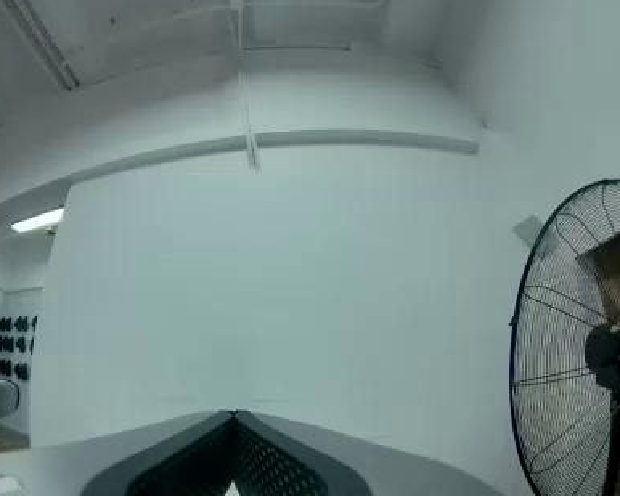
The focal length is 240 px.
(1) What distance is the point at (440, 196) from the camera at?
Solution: around 1146 millimetres
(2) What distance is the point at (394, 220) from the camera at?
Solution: around 1030 millimetres
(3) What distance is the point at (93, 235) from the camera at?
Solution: around 827 millimetres
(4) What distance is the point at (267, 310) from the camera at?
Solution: around 777 millimetres
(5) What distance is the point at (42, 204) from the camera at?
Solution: around 993 millimetres
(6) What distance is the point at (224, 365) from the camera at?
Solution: around 668 millimetres
